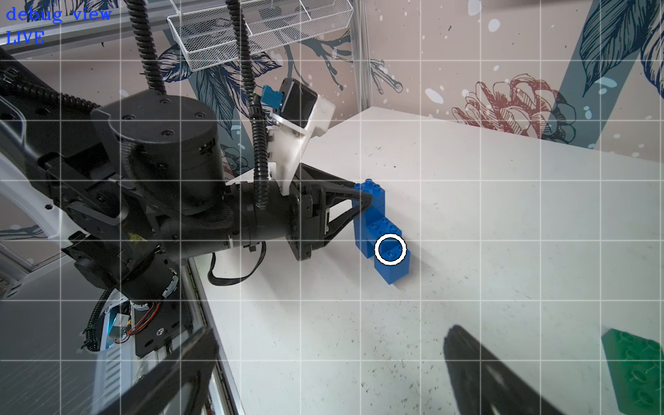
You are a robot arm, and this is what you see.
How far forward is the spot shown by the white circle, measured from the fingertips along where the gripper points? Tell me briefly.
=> Close to 174mm.
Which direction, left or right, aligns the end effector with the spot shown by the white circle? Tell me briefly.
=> Right, I think.
